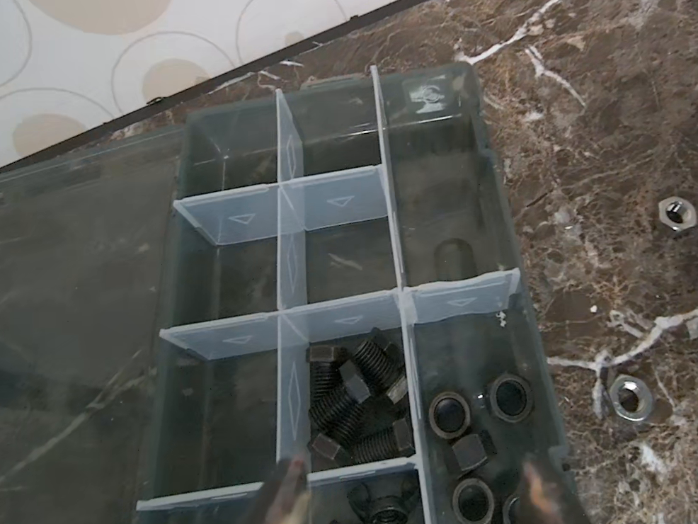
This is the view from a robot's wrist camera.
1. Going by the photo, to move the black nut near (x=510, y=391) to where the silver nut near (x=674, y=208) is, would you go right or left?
Right.
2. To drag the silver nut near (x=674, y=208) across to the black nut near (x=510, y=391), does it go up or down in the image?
Down.
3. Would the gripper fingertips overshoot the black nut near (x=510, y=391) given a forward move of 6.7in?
Yep.
